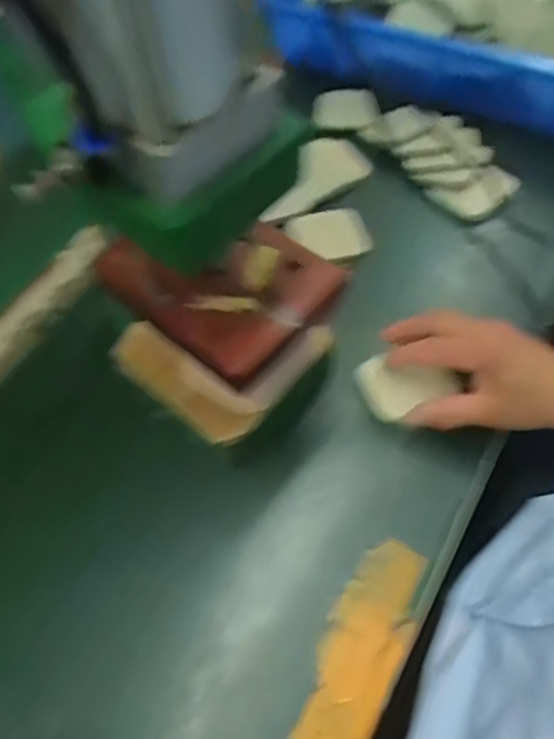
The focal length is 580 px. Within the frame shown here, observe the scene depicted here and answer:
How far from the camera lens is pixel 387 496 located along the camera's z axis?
50.0 cm

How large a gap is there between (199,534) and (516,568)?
0.938 feet

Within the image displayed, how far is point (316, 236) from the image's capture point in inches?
23.04

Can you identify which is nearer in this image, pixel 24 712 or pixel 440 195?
pixel 24 712

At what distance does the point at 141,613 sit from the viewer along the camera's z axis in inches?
21.88

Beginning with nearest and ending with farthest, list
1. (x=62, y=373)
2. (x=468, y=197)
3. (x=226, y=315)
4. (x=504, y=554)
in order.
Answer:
(x=226, y=315)
(x=504, y=554)
(x=62, y=373)
(x=468, y=197)

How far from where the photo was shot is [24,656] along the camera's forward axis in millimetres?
532

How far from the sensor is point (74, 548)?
0.557m

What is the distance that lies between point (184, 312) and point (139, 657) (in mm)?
363

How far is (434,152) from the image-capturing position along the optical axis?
56.9cm

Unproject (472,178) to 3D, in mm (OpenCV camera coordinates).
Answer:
(191, -187, 567)

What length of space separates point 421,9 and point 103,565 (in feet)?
2.673

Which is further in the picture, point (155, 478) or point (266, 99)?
point (155, 478)

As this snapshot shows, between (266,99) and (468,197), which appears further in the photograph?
(468,197)

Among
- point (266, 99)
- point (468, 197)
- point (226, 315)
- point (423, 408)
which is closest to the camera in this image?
point (266, 99)

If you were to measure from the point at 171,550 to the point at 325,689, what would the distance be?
0.237 m

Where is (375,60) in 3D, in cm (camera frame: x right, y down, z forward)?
(12.2, -38.3, 71.8)

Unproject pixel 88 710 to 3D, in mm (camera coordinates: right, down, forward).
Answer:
(-173, 312, 530)

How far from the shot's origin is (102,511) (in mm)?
563

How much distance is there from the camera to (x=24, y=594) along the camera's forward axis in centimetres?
54.2

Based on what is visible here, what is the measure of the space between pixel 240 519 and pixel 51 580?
0.189m

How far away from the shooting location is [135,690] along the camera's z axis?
54.0 cm

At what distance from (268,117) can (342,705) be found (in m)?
0.350
